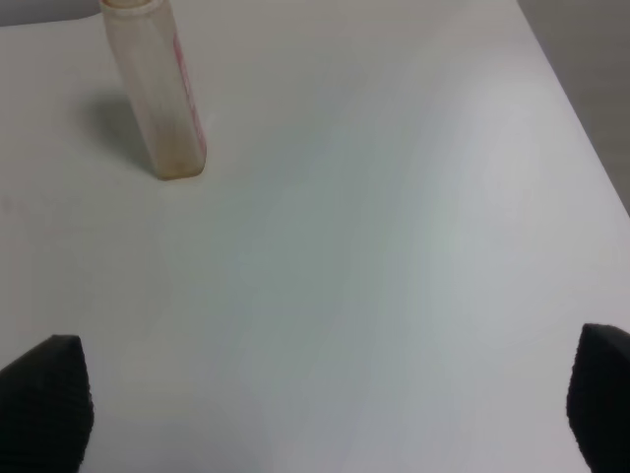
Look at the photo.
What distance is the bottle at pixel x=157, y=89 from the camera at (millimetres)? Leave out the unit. 392
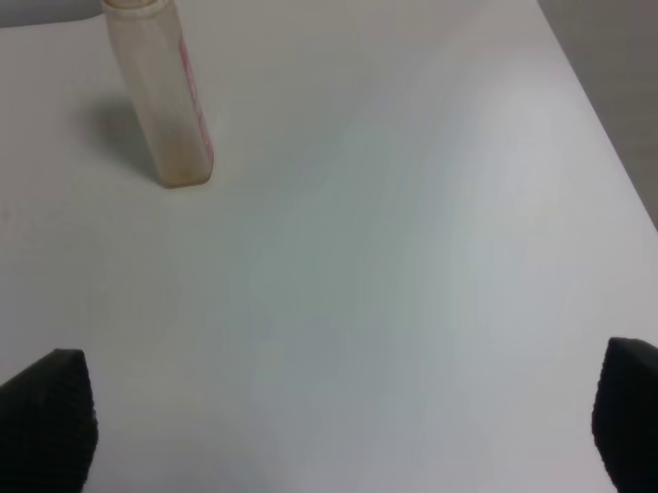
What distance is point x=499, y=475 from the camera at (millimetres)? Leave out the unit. 328
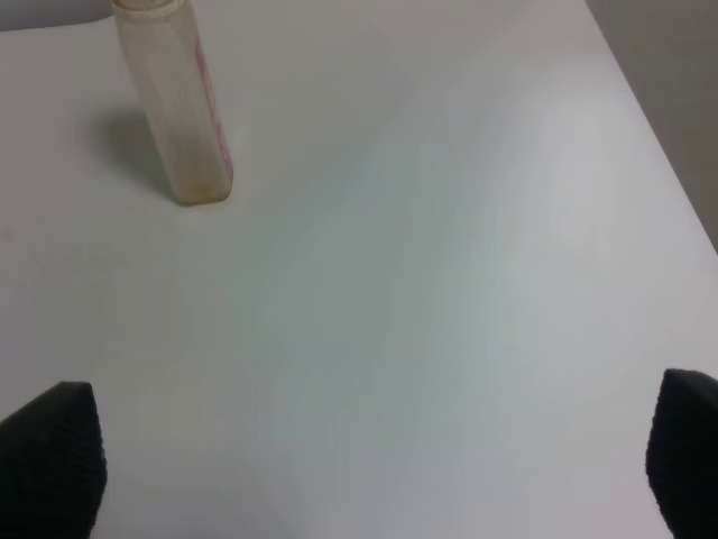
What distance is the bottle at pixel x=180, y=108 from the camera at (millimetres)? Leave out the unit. 396
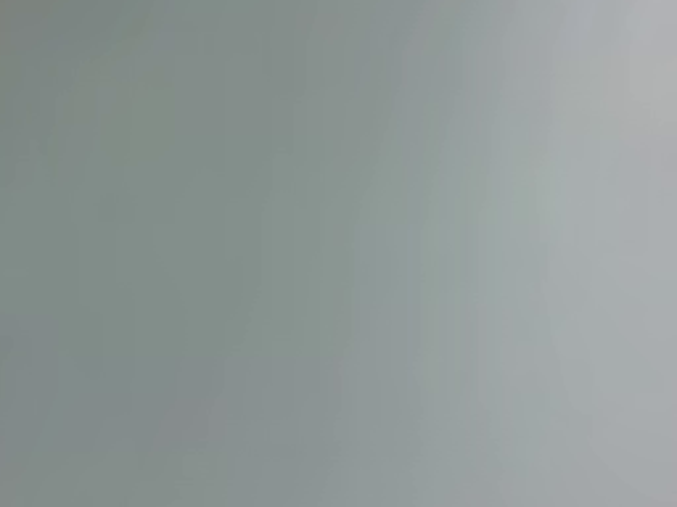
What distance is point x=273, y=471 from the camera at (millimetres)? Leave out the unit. 375
